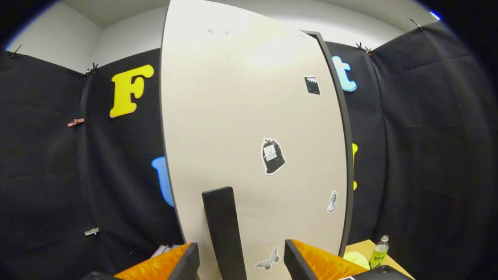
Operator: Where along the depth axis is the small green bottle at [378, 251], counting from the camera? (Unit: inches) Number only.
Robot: 16.9
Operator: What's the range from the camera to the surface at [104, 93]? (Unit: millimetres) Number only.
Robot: 766
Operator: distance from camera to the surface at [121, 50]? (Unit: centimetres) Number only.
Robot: 82.2
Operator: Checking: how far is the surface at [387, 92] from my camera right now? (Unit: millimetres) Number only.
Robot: 865
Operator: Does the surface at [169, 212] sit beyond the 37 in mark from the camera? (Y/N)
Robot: N
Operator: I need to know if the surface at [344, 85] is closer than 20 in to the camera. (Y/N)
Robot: N
